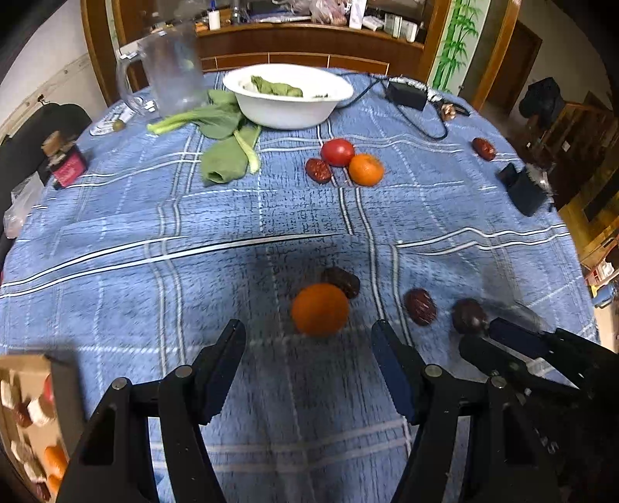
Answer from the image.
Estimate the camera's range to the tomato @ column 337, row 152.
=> 20.7 centimeters.
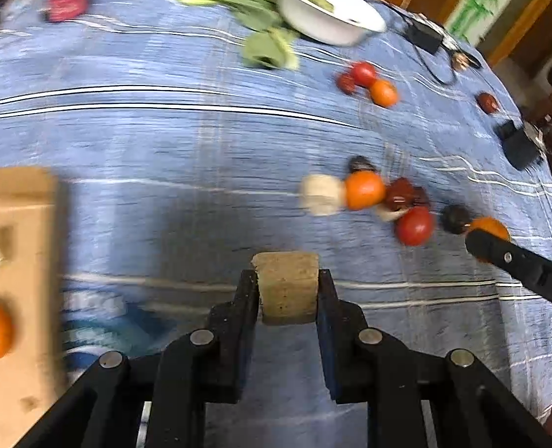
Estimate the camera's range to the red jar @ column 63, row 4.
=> 22.3 centimeters.
